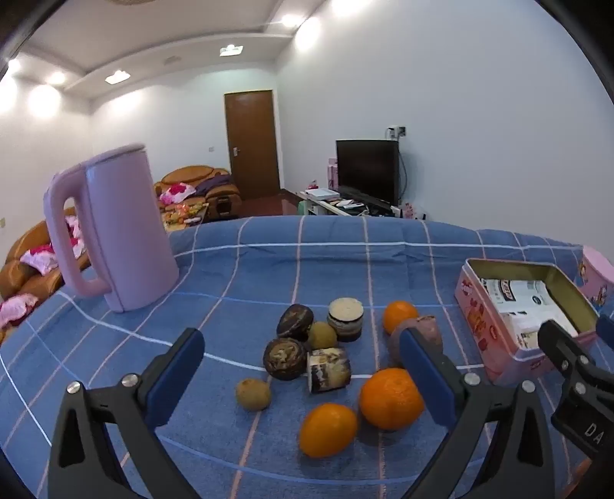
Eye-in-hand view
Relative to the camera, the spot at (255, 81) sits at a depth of 130 in.
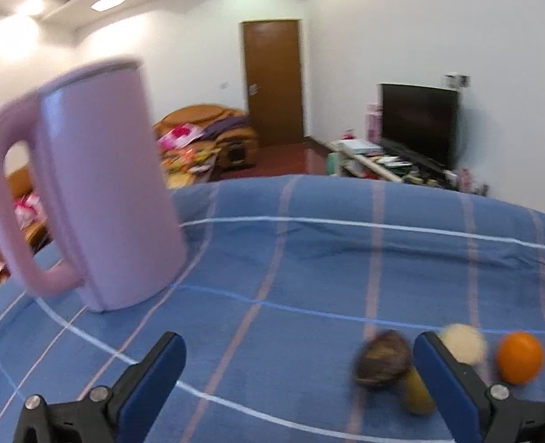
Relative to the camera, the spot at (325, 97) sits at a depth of 131 in.
